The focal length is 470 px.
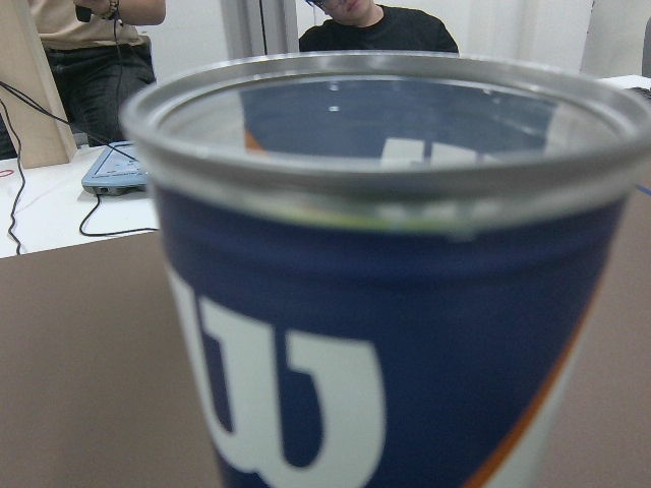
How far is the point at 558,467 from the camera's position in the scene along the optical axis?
256 millimetres

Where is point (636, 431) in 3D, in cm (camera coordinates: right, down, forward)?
(18.0, 10.8, 27.1)

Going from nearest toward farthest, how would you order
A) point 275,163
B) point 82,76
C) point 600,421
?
point 275,163 < point 600,421 < point 82,76

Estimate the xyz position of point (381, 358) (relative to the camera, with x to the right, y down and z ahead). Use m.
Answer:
(0.017, 0.034, 0.142)

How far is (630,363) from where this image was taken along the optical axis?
315mm

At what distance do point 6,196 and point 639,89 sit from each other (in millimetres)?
1450

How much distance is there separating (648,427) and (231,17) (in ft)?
1.400

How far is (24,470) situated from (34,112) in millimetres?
889

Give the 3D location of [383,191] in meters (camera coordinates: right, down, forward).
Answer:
(0.017, -0.016, 0.141)

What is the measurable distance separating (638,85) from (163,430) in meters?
1.446

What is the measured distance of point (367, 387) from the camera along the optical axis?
14.2 centimetres

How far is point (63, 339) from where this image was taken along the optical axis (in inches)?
14.50

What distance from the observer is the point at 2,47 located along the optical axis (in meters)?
0.887

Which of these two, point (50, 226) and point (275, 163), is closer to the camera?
point (275, 163)

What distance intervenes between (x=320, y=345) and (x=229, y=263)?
3.8 centimetres

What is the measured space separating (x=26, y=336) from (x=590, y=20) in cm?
219.8

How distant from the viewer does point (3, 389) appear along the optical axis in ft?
1.071

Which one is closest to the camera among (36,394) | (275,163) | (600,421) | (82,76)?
(275,163)

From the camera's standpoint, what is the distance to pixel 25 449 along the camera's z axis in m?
0.284

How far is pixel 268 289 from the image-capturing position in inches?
5.63

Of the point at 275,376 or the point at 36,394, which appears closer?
the point at 275,376

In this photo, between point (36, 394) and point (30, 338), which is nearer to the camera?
point (36, 394)

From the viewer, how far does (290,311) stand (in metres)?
0.142
